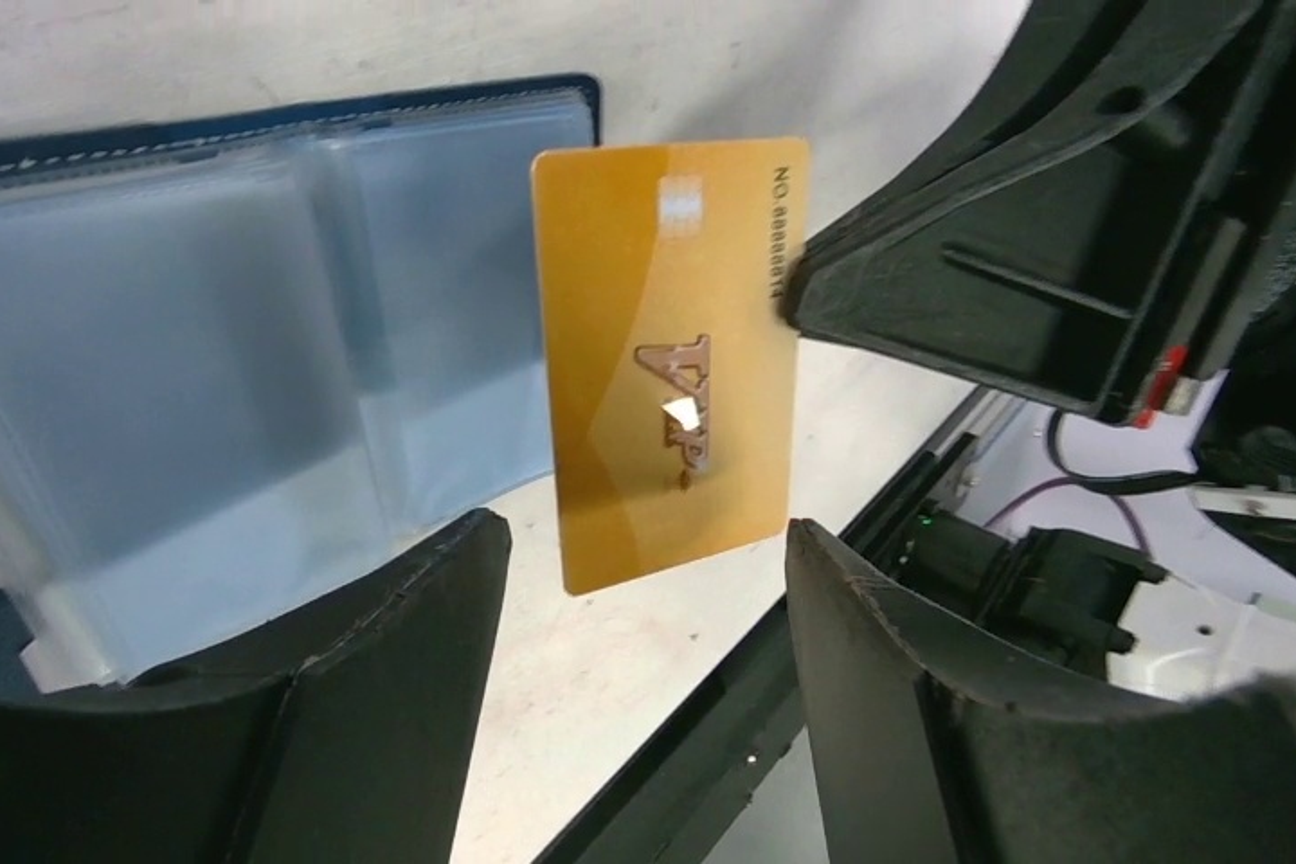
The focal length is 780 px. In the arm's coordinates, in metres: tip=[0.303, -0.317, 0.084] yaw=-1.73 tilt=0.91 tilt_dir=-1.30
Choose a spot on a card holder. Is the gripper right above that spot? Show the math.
Card holder: at (231, 368)
Spot straight below the gripper: (604, 509)
Error right in the image ~ -0.038 m
Error up in the image ~ 0.025 m
Image right, in the arm's axes = (cos(yaw), sin(yaw)) = (cos(-1.73), sin(-1.73)) = (-0.159, -0.987)
Image up, in the arm's axes = (-sin(yaw), cos(yaw)) = (0.987, -0.159)
Move = error right * image right + error up * image up = -0.038 * (-0.159, -0.987) + 0.025 * (0.987, -0.159) = (0.031, 0.034) m
Goal = tip + move = (0.303, -0.317) + (0.031, 0.034) = (0.334, -0.283) m
Length of the move = sqrt(0.031**2 + 0.034**2) = 0.046 m
Lined up (within 0.02 m)? 0.046 >= 0.02, so no
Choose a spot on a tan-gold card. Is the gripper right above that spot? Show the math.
Tan-gold card: at (670, 224)
Spot straight below the gripper: (604, 509)
Error right in the image ~ 0.019 m
Error up in the image ~ 0.054 m
Image right, in the arm's axes = (cos(yaw), sin(yaw)) = (cos(-1.73), sin(-1.73)) = (-0.159, -0.987)
Image up, in the arm's axes = (-sin(yaw), cos(yaw)) = (0.987, -0.159)
Move = error right * image right + error up * image up = 0.019 * (-0.159, -0.987) + 0.054 * (0.987, -0.159) = (0.050, -0.027) m
Goal = tip + move = (0.303, -0.317) + (0.050, -0.027) = (0.353, -0.344) m
Length of the move = sqrt(0.050**2 + (-0.027)**2) = 0.057 m
Lined up (within 0.02 m)? 0.057 >= 0.02, so no
